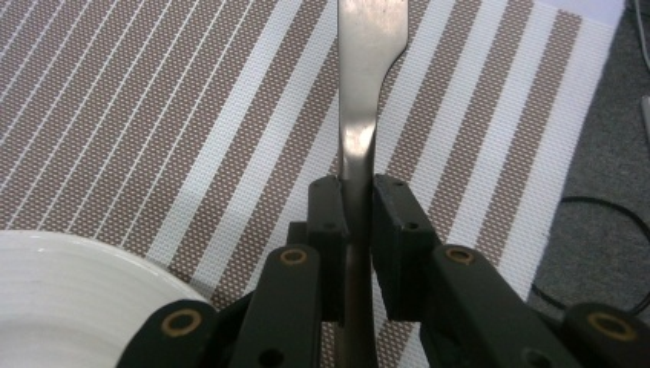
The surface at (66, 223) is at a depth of 14.4 cm.
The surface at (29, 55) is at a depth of 16.0 cm.
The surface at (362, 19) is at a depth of 9.5 cm.
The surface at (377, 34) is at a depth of 9.6 cm.
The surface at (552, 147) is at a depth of 14.2 cm.
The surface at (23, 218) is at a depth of 14.5 cm.
